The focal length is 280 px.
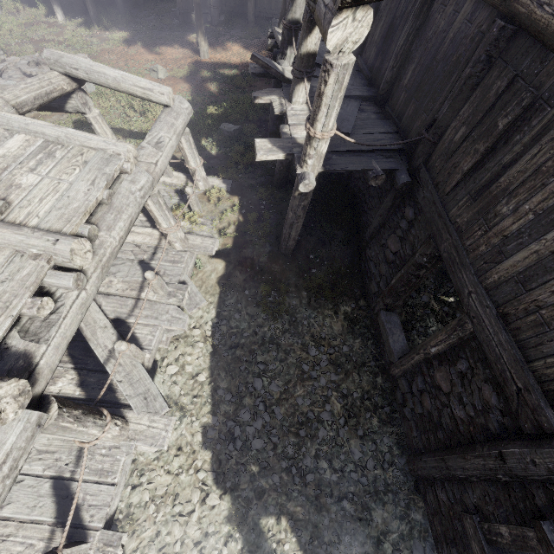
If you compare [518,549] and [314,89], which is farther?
[314,89]

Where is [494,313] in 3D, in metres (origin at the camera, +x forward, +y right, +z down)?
(3.71, 2.91, 0.49)

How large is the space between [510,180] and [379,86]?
4790 millimetres

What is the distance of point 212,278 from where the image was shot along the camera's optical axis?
7523 millimetres

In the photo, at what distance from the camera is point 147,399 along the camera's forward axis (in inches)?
195

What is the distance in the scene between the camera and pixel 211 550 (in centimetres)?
529

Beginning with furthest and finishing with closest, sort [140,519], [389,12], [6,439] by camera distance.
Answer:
[389,12] > [140,519] > [6,439]

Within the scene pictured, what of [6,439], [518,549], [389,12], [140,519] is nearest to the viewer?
[6,439]

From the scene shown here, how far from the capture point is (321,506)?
18.7 ft

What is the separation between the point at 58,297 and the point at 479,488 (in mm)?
6332

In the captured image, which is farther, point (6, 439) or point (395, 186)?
point (395, 186)

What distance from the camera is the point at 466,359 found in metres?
4.18

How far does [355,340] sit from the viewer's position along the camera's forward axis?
7.33 metres

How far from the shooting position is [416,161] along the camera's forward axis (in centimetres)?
525

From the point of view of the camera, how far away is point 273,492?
5.74 metres

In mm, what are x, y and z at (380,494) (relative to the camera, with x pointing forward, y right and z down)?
(5840, 2181, 4590)

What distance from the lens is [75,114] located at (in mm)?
11055

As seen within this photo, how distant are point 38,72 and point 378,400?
57.3ft

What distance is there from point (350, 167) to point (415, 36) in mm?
2877

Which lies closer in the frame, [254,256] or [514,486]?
[514,486]

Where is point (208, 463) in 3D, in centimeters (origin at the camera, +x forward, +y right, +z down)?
(589, -146, 397)

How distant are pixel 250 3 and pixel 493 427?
23.6m

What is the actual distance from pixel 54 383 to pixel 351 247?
7.24 m
